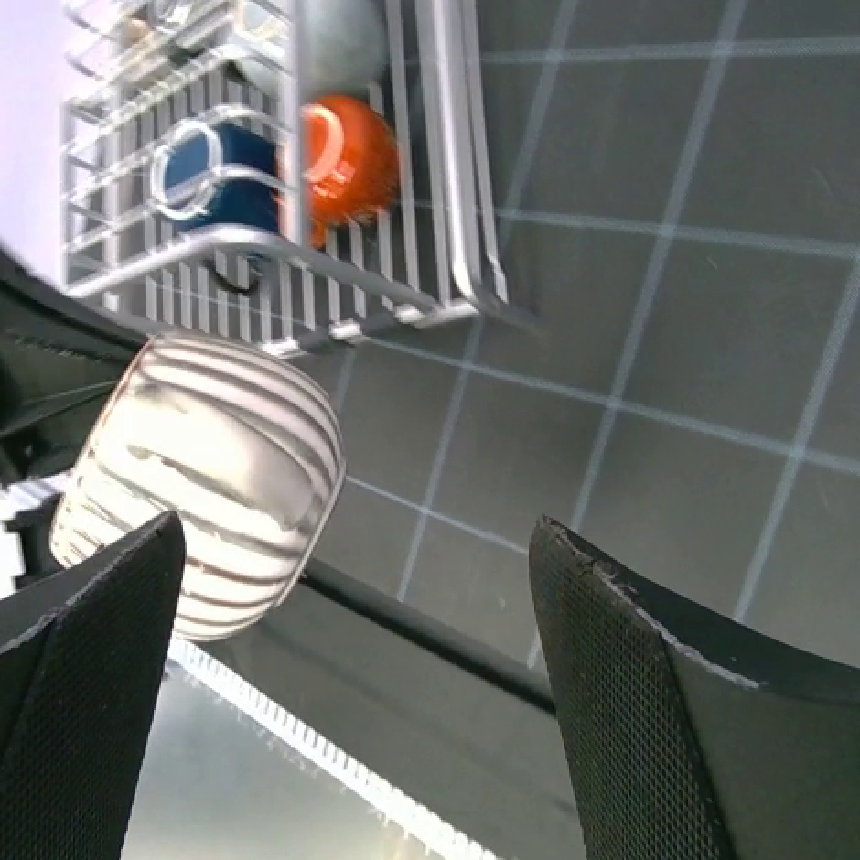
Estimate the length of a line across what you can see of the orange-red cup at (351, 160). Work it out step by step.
True size ~ 7.8 cm
Edges: (349, 97), (353, 219)
Apparent size = sqrt((353 - 349)**2 + (219 - 97)**2) = 122 px
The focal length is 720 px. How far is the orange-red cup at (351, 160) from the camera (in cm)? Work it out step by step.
Distance = focal length * true size / apparent size = 720 * 7.8 / 122 = 46.0 cm
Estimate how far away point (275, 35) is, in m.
0.463
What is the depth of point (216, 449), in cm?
20.4
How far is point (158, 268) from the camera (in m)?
0.335
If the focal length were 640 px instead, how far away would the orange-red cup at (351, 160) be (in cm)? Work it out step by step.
Distance = focal length * true size / apparent size = 640 * 7.8 / 122 = 40.9 cm
